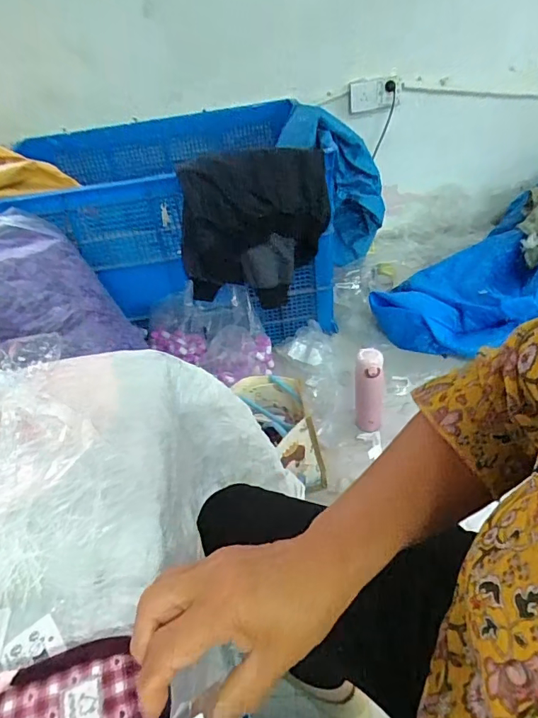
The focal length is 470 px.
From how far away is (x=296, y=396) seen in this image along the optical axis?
3.190 feet

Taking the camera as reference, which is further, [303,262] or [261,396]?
[303,262]

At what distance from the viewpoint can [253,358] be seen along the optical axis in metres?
1.240

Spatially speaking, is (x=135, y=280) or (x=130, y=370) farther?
(x=135, y=280)

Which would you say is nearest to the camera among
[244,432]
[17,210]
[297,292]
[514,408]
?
[514,408]

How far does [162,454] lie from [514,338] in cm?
33.9

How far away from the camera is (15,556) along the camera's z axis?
38.8 cm

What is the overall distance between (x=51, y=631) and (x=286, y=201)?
942mm

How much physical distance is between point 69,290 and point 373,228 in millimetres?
962

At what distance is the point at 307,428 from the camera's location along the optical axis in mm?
912

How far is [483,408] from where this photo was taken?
33.5 centimetres

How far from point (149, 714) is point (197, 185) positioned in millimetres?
939

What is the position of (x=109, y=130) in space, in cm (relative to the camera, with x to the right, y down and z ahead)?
(-49.0, -70.0, 144.8)

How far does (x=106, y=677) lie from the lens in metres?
0.303

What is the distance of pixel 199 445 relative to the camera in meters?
0.649

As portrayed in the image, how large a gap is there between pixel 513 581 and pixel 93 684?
26.1cm

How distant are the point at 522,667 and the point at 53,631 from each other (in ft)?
1.035

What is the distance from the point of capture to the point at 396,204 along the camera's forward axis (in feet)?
5.696

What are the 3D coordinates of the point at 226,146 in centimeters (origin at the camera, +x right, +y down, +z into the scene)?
(-14.0, -70.7, 157.5)

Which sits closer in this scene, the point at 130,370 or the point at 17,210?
the point at 130,370

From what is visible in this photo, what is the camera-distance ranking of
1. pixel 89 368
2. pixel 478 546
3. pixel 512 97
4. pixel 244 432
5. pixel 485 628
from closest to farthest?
pixel 485 628 → pixel 478 546 → pixel 89 368 → pixel 244 432 → pixel 512 97

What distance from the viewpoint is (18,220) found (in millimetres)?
1007

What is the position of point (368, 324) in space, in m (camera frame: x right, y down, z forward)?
(0.312, -0.108, 1.483)
